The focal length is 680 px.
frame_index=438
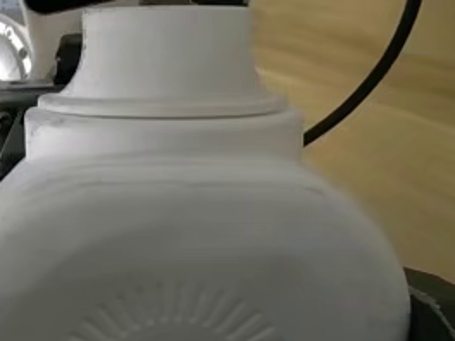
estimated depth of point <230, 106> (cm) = 8.1
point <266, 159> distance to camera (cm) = 8.2
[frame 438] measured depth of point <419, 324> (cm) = 8.5
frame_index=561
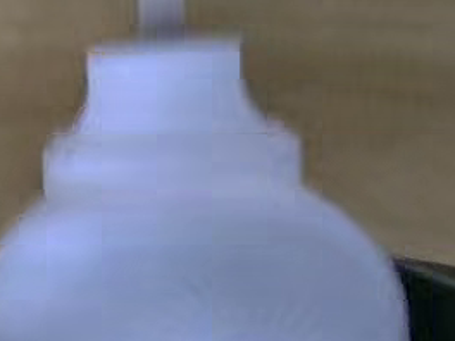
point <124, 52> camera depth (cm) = 8.7
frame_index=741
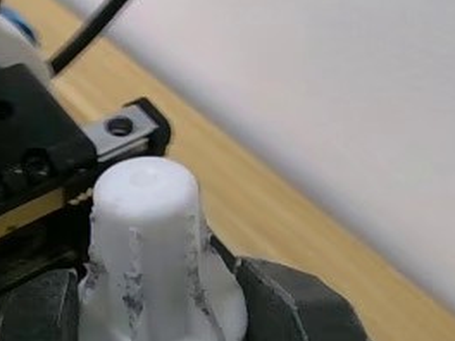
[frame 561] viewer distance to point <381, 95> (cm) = 11.9
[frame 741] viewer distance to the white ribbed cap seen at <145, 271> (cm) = 8.2
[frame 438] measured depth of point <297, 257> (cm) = 7.8
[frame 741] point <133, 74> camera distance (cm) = 47.6
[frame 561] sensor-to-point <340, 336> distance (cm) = 8.2
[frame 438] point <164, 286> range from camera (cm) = 7.6
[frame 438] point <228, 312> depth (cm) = 7.9
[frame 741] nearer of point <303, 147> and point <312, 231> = point <312, 231>
